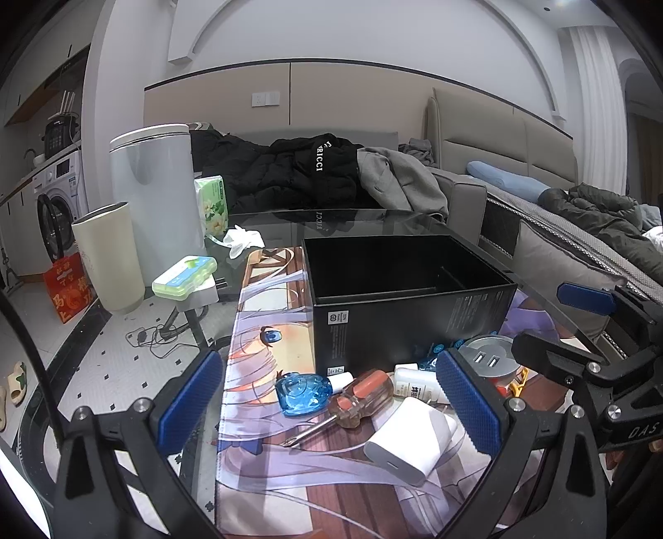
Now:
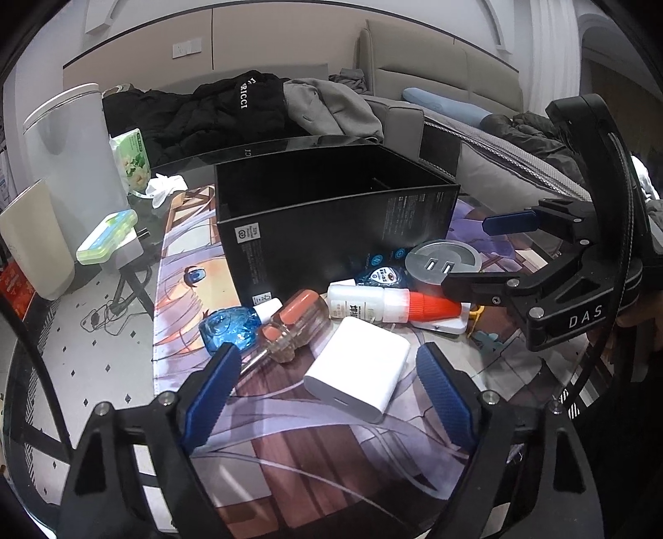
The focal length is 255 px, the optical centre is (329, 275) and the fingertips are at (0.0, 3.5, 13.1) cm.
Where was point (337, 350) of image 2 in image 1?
[398, 424]
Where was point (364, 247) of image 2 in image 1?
[429, 337]
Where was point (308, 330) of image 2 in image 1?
[374, 404]
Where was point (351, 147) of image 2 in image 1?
[425, 237]
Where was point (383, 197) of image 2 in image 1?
[453, 296]
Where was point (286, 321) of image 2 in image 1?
[358, 394]
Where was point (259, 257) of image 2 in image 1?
[342, 338]
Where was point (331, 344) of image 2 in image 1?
[393, 418]
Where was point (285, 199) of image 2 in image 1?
[365, 281]
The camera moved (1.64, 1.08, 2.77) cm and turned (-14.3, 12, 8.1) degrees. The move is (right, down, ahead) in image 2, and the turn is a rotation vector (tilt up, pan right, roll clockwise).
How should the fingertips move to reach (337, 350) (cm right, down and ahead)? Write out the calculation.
In image 1: (398, 424)
Lens distortion: too large to triangulate
Depth ≈ 12.1 cm
Right of the camera = (x − centre x) × depth ÷ focal length = (337 − 329) × 12.1 ÷ 255 = 0.4 cm
Down from the camera = (y − centre y) × depth ÷ focal length = (350 − 275) × 12.1 ÷ 255 = 3.6 cm
From the fingertips = (right, down, depth) − fingertips = (0.4, 3.6, 12.1) − (0.0, 3.5, 13.1) = (0.4, 0.1, -1.0) cm
Between the fingers? yes
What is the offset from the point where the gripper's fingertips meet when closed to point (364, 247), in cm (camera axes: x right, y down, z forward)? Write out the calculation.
In image 1: (429, 337)
Lens distortion: too large to triangulate
Depth ≈ 17.7 cm
Right of the camera = (x − centre x) × depth ÷ focal length = (364 − 329) × 17.7 ÷ 255 = 2.4 cm
Down from the camera = (y − centre y) × depth ÷ focal length = (247 − 275) × 17.7 ÷ 255 = -1.9 cm
From the fingertips = (right, down, depth) − fingertips = (2.4, -1.9, 17.7) − (0.0, 3.5, 13.1) = (2.4, -5.4, 4.6) cm
Between the fingers? no
